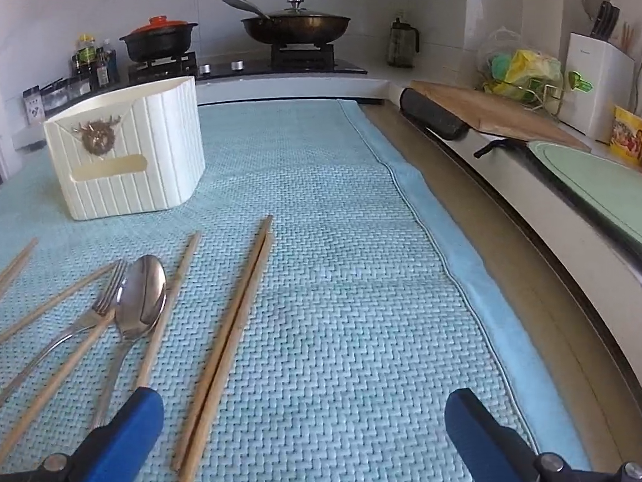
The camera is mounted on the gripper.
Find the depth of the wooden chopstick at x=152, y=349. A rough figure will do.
19 cm.

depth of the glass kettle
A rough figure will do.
94 cm.

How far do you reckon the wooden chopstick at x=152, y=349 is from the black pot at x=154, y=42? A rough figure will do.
102 cm.

